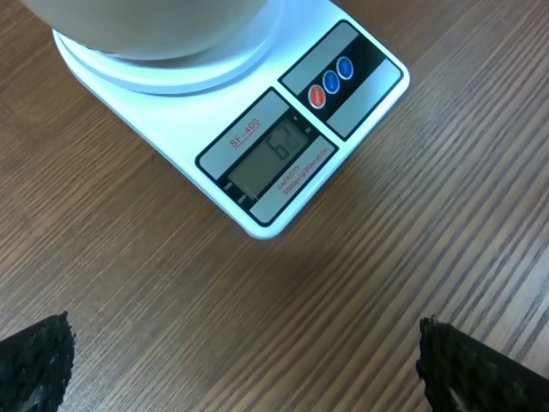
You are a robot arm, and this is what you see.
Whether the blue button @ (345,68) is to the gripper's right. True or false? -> True
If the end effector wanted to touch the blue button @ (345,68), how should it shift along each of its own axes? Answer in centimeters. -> right: 5.9, up: 4.8, forward: 17.8
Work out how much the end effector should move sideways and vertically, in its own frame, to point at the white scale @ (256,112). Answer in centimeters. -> right: 0.2, up: 2.6
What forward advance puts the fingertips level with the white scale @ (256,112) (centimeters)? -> 14.9
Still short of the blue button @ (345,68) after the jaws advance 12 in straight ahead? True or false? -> False
